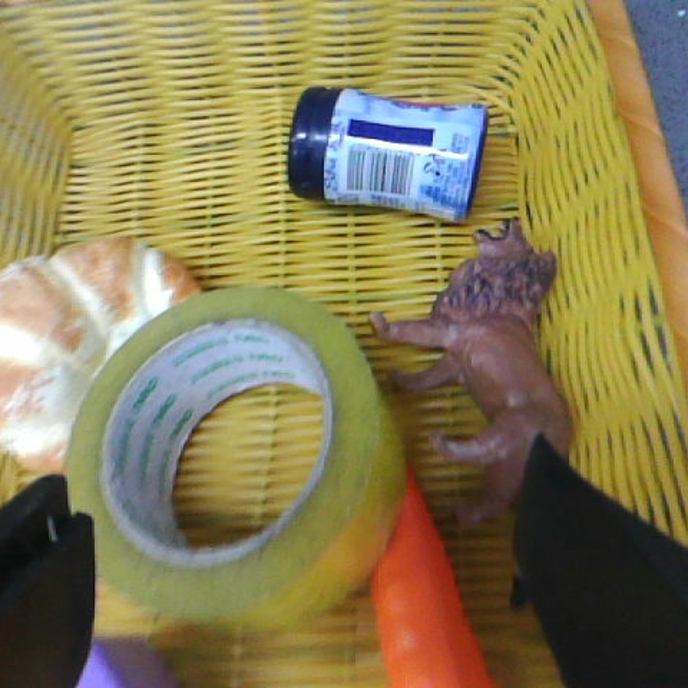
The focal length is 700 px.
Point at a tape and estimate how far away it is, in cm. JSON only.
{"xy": [224, 343], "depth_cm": 26.2}
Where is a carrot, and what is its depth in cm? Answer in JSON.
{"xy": [430, 651], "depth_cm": 21.4}
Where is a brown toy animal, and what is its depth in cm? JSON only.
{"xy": [482, 318], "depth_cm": 26.4}
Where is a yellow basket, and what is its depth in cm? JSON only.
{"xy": [75, 121], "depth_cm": 35.2}
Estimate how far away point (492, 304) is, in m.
0.265
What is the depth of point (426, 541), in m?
0.236
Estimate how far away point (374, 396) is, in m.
0.221
